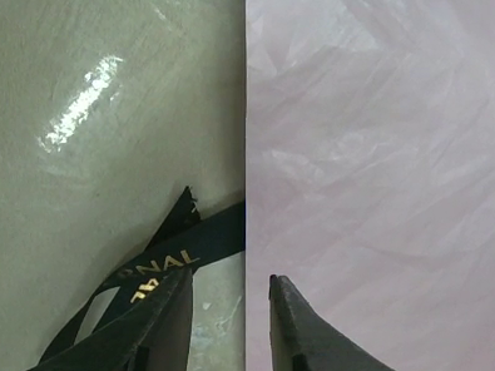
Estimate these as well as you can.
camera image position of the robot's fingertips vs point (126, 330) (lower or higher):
higher
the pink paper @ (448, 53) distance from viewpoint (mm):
191
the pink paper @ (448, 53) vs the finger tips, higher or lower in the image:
higher
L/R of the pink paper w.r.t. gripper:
right
